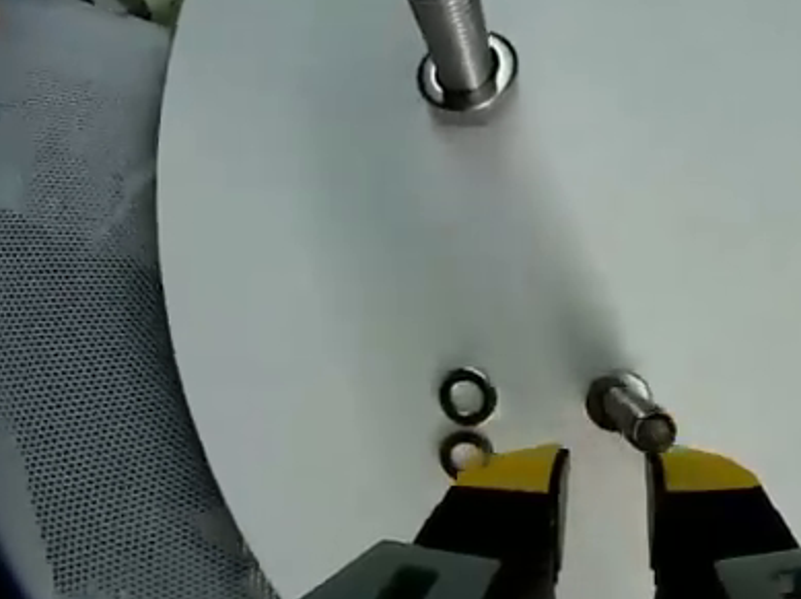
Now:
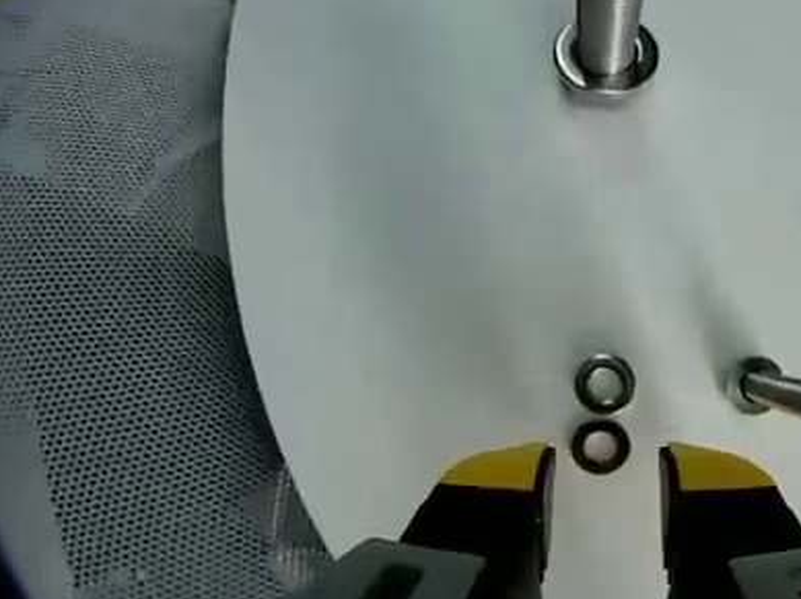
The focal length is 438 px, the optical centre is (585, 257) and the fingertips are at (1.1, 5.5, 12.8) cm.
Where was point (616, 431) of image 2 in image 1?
[480, 442]
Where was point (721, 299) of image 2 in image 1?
[589, 311]
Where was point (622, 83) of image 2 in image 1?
[481, 99]
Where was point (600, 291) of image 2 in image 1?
[464, 305]
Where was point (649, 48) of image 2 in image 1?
[508, 62]
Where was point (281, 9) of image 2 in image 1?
[214, 39]
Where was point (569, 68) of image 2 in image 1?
[431, 87]
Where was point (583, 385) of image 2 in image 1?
[447, 398]
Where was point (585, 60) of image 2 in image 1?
[442, 78]
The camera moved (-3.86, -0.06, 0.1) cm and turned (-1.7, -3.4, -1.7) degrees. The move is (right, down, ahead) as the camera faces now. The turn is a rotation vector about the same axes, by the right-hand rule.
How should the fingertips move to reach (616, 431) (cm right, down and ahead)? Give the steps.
Match in image 1: (480, 442)
Lens distortion: too large to triangulate
Depth ≈ 13.6 cm
Right of the camera ≈ 1.0 cm
Down from the camera ≈ 5.7 cm
From the fingertips = (right, down, depth) - fingertips = (1.0, 5.7, 13.6) - (1.1, 5.5, 12.8) = (-0.1, 0.2, 0.8) cm
Would closing now pinch that exact spot? maybe
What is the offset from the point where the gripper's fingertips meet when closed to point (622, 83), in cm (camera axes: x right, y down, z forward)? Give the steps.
Match in image 1: (481, 99)
Lens distortion: too large to triangulate
Depth ≈ 14.1 cm
Right of the camera ≈ 1.3 cm
Down from the camera ≈ -6.0 cm
From the fingertips = (right, down, depth) - fingertips = (1.3, -6.0, 14.1) - (1.1, 5.5, 12.8) = (0.2, -11.5, 1.3) cm
Would closing now pinch that exact spot? no
